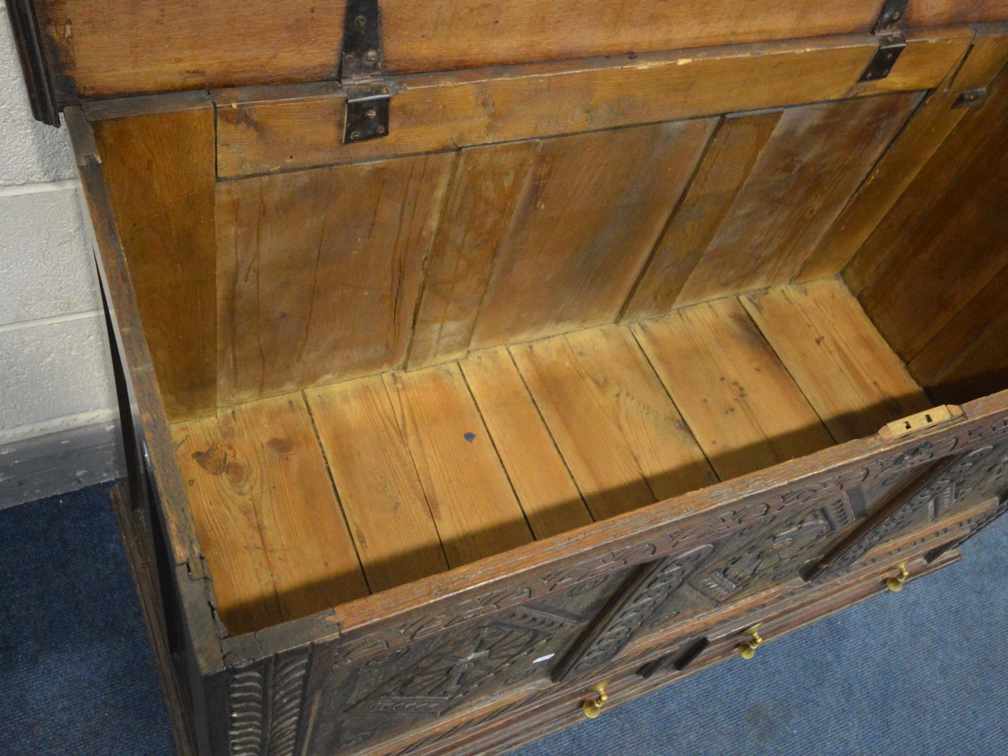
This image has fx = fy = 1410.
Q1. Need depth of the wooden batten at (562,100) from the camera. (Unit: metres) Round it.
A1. The depth is 1.7m.

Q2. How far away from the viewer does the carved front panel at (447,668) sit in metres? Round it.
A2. Somewhere near 1.5m.

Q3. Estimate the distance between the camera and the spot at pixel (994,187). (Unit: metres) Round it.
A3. I'd say 2.1m.

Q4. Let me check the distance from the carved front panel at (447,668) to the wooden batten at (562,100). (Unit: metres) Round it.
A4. I'd say 0.7m.

